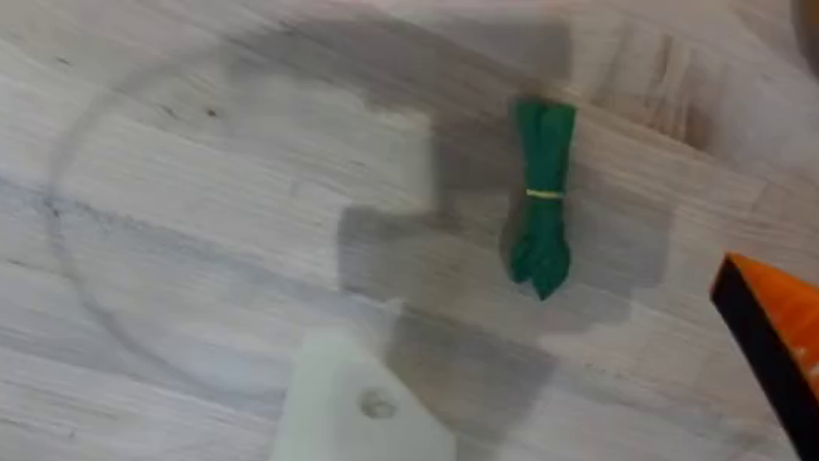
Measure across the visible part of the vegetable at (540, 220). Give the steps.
True size ≈ 10.6 cm
Edge pixels: (538, 296), (544, 100)
Apparent size = √((544 - 538)² + (296 - 100)²) = 196 px
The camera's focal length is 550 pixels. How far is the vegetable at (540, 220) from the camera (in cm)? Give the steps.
Distance from the camera = focal length × true size / apparent size = 550 × 10.6 / 196 = 29.7 cm
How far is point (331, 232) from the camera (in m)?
0.298
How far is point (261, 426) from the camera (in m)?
0.313
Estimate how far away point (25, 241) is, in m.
0.282
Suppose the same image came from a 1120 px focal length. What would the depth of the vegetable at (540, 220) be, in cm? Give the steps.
Distance from the camera = focal length × true size / apparent size = 1120 × 10.6 / 196 = 60.6 cm
